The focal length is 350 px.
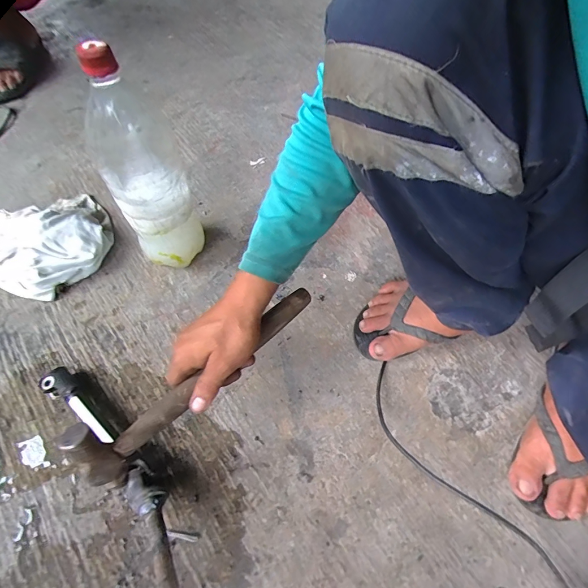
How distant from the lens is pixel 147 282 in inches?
21.34

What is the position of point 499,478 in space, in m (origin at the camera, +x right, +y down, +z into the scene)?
(0.245, 0.220, 0.421)

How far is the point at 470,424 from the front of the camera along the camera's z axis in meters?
0.45

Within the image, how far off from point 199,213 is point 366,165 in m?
0.46

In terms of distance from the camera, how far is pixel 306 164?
35.6 centimetres

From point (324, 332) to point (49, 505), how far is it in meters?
0.38

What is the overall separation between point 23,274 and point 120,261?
0.12 meters

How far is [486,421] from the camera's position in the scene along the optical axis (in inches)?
17.80

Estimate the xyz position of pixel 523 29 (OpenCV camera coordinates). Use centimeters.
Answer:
(9.3, -10.7, 14.3)

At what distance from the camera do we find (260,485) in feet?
1.35

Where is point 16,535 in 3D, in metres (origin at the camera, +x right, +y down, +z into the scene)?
(-0.300, 0.260, 0.381)

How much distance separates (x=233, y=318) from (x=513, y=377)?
39.2cm

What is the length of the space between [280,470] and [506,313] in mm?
329

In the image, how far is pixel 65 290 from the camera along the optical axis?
52.5 cm

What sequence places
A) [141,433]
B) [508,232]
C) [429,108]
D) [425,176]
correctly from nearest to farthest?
1. [429,108]
2. [425,176]
3. [508,232]
4. [141,433]

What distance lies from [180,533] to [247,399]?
0.518 ft

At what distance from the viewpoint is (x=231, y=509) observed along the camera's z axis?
0.40 metres

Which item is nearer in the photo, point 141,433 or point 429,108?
point 429,108

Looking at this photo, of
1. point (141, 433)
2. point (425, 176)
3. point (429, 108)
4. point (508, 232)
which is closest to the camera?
point (429, 108)

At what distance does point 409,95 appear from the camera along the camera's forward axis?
165mm

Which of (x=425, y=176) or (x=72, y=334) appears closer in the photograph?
(x=425, y=176)

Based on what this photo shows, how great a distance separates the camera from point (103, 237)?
0.54 meters

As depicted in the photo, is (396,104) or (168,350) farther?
(168,350)
